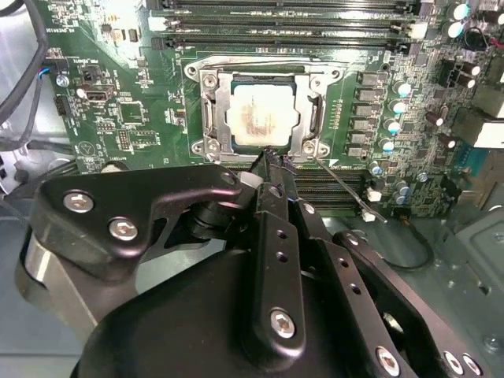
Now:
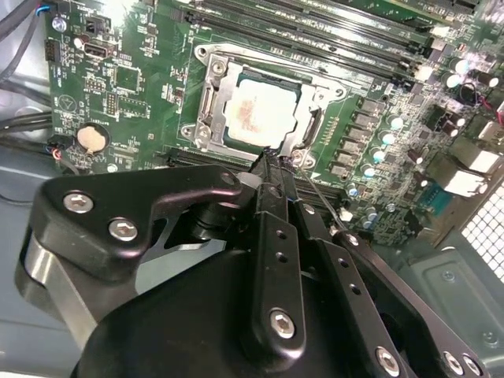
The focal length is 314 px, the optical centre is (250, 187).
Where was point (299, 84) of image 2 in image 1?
[292, 76]
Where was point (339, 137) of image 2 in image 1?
[348, 118]
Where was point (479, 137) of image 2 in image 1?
[501, 81]
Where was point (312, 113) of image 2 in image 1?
[312, 101]
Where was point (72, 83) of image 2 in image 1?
[86, 130]
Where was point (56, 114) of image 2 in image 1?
[79, 160]
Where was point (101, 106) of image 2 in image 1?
[116, 144]
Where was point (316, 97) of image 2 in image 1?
[312, 84]
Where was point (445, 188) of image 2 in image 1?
[474, 145]
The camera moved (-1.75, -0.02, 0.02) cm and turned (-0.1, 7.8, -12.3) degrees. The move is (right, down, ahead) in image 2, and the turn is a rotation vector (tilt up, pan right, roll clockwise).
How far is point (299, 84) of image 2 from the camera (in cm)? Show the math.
In image 1: (292, 76)
Lens distortion: small
Without the rotation = (292, 76) rotated by (0.1, -7.8, 12.3) degrees = (272, 84)
Disparity in x = 272 - 299 = -27 px
Pixels from centre = 272 - 250 = 22 px
Depth = (focal length · move right - pixels from centre · move ahead) / disparity = (314 · (-1.75) - 22 · 0.02) / (-27) = (-549.5 - 0.44) / (-27) = -549.94 / (-27) = 20.4 cm
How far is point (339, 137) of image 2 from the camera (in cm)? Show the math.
In image 1: (348, 118)
Lens distortion: small
Without the rotation = (348, 118) rotated by (0.1, -7.8, 12.3) degrees = (315, 137)
Disparity in x = 315 - 339 = -24 px
Pixels from centre = 315 - 250 = 65 px
Depth = (focal length · move right - pixels from centre · move ahead) / disparity = (314 · (-1.75) - 65 · 0.02) / (-24) = (-549.5 - 1.3) / (-24) = -550.8 / (-24) = 22.9 cm
